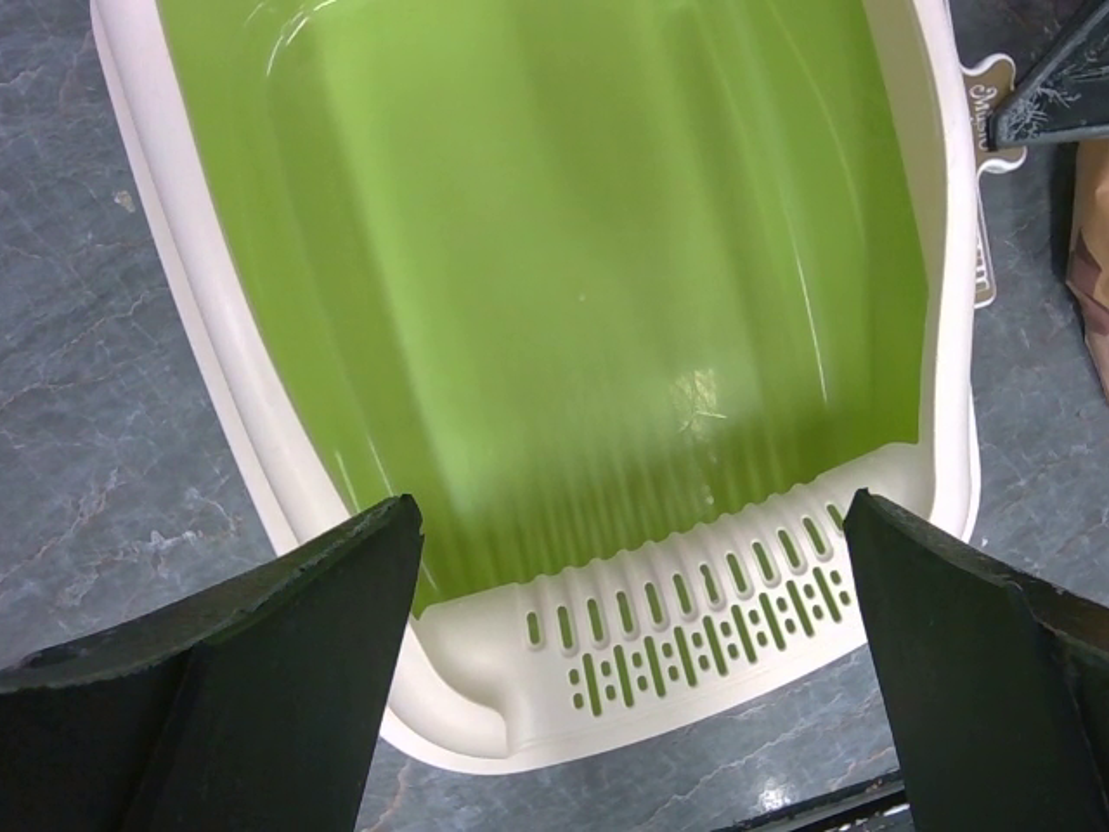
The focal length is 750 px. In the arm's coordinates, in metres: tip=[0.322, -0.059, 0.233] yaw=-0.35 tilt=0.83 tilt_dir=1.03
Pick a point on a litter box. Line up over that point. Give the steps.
Litter box: at (567, 233)
Spot straight below the gripper: (543, 423)
Error right in the picture ≈ 0.012 m
Error up in the picture ≈ 0.090 m
Picture right, in the arm's axes = (cos(yaw), sin(yaw)) = (cos(-0.35), sin(-0.35)) = (0.939, -0.343)
Picture up, in the arm's axes = (-sin(yaw), cos(yaw)) = (0.343, 0.939)
Move = error right × picture right + error up × picture up = 0.012 × (0.939, -0.343) + 0.090 × (0.343, 0.939) = (0.042, 0.080) m
Goal = tip + move = (0.322, -0.059) + (0.042, 0.080) = (0.364, 0.021) m
Distance to move = √(0.042² + 0.080²) = 0.090 m
Lined up before moving (within 0.02 m)? 0.090 ≥ 0.02, so no
